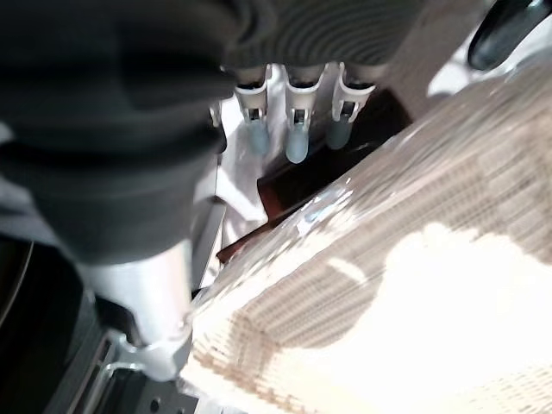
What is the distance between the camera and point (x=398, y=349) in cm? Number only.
26.0
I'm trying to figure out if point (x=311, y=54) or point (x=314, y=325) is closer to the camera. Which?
point (x=311, y=54)
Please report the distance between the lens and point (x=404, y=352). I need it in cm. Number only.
26.1
